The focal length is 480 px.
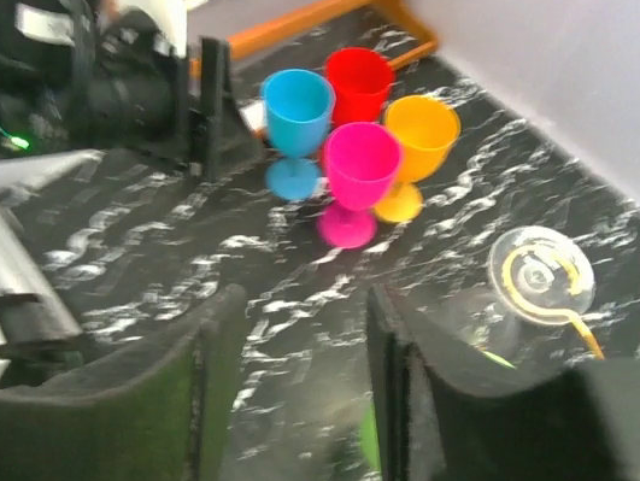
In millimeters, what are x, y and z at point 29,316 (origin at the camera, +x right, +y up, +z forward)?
(-271, -71, 446)

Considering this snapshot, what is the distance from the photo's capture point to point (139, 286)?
1.983 ft

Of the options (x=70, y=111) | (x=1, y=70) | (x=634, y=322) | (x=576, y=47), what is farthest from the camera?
(x=576, y=47)

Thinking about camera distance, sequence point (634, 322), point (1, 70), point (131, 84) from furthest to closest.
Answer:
point (634, 322)
point (131, 84)
point (1, 70)

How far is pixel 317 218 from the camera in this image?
2.191 ft

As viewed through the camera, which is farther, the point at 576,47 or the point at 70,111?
the point at 576,47

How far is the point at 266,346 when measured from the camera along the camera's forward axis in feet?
1.90

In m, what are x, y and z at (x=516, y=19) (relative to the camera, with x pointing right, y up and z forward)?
(0.302, 0.339, 0.714)

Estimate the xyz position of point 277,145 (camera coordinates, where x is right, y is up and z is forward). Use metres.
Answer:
(-0.052, 0.118, 0.592)

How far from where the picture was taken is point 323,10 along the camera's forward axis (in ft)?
2.13

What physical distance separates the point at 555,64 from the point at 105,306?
2.377 ft

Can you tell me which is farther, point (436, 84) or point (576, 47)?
point (436, 84)

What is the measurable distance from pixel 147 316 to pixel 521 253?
0.45m

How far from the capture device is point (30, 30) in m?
0.23

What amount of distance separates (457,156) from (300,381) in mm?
422

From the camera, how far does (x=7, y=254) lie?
61.1 centimetres

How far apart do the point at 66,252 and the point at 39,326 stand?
0.20 metres

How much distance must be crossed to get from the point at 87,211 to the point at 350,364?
0.41m

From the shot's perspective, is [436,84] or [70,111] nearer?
[70,111]

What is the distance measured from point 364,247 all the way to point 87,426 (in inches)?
23.53

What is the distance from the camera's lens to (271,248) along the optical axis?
641 mm

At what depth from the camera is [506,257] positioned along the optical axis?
31.1cm

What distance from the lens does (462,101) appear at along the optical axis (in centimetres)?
79.6
